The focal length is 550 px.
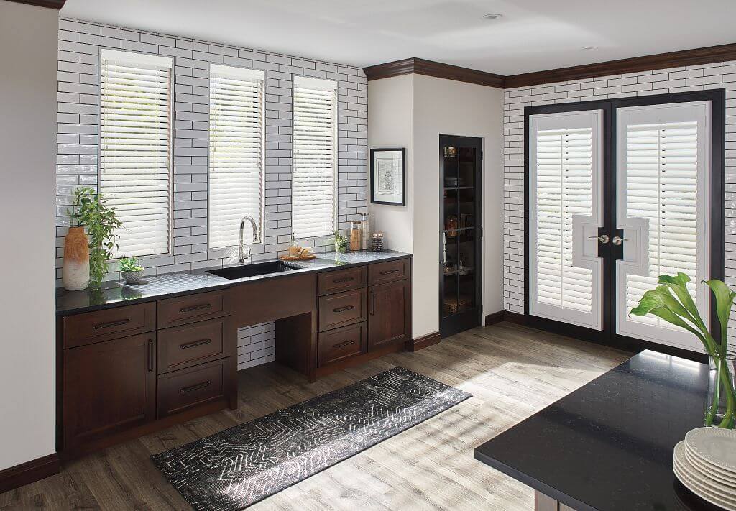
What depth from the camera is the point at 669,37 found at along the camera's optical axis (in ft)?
14.0

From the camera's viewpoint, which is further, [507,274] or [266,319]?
[507,274]

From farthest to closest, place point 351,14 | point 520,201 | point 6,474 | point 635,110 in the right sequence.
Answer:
point 520,201
point 635,110
point 351,14
point 6,474

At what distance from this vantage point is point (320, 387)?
4.46 metres

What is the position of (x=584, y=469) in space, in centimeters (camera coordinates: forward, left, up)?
(151, -59, -59)

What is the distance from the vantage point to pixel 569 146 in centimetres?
556

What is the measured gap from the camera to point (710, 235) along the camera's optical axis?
186 inches

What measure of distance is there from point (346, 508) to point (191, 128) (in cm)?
302

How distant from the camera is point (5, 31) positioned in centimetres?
286

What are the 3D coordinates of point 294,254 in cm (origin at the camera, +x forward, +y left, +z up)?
(494, 66, 1)

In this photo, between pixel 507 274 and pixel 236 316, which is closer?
pixel 236 316

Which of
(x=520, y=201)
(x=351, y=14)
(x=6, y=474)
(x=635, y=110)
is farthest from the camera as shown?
(x=520, y=201)

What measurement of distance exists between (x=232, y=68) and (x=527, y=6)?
2.37 m

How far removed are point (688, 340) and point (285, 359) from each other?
360cm

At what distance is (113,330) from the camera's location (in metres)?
3.36

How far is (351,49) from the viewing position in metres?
4.71

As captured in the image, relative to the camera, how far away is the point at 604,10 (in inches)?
142

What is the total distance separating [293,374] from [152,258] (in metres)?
1.51

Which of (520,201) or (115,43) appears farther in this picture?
(520,201)

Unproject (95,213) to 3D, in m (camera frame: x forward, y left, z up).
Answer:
(3.68, 1.82, 0.28)

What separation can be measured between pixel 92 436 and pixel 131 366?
1.51 ft

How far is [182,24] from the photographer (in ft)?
12.7

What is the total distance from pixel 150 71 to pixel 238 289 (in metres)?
1.77
